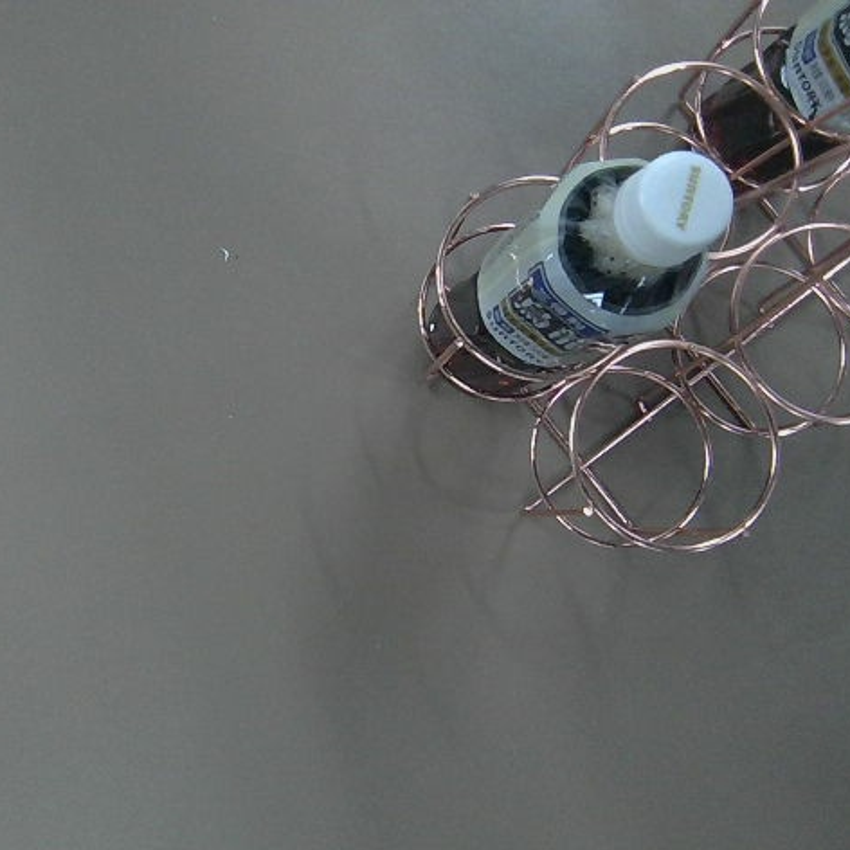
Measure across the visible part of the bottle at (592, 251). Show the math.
Physical size ≈ 5.9 cm
Endpoints: (546, 204), (666, 327)
Apparent size = √((666 − 546)² + (327 − 204)²) = 172 px
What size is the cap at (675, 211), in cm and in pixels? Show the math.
Physical size ≈ 3.0 cm
Endpoints: (644, 168), (703, 250)
Apparent size = √((703 − 644)² + (250 − 168)²) = 101 px
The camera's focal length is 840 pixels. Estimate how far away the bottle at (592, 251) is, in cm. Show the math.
Depth = focal length × physical size / apparent size = 840 × 5.9 / 172 = 28.8 cm
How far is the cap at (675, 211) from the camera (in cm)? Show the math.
Depth = focal length × physical size / apparent size = 840 × 3.0 / 101 = 25.0 cm
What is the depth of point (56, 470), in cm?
44.4
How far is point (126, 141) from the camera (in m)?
0.465
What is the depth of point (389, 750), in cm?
43.5
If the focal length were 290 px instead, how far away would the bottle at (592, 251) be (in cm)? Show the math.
Depth = focal length × physical size / apparent size = 290 × 5.9 / 172 = 9.9 cm
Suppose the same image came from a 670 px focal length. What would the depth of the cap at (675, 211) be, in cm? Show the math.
Depth = focal length × physical size / apparent size = 670 × 3.0 / 101 = 19.9 cm
